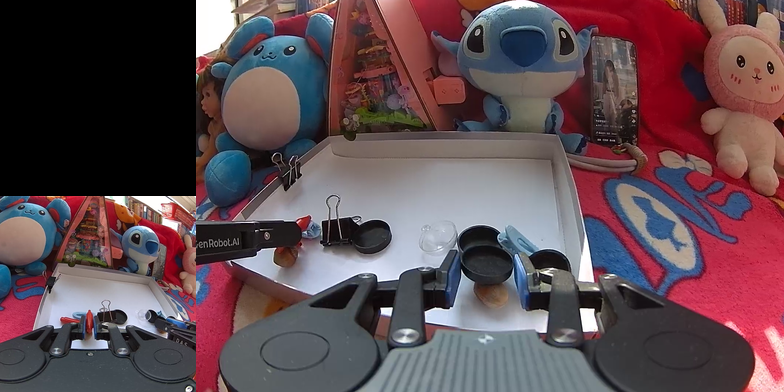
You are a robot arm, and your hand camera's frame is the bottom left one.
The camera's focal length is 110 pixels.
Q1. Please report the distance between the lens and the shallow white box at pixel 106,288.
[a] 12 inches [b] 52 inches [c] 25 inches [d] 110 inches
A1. [a]

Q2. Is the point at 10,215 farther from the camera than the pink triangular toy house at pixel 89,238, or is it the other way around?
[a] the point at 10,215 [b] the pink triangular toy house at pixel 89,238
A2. [b]

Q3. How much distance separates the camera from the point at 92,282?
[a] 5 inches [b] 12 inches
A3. [b]

